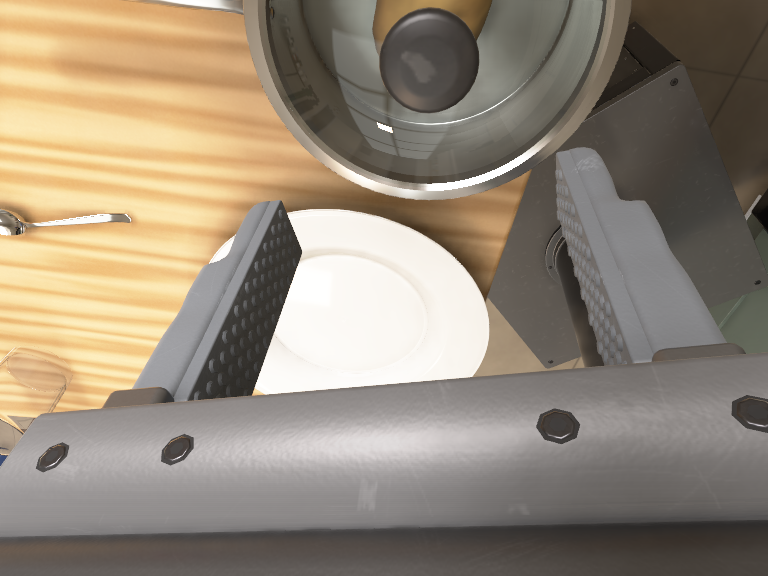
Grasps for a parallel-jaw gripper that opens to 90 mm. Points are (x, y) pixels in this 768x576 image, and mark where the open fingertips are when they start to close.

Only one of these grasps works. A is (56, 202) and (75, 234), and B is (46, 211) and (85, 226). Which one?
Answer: A

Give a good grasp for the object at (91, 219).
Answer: [[56, 203], [68, 231]]

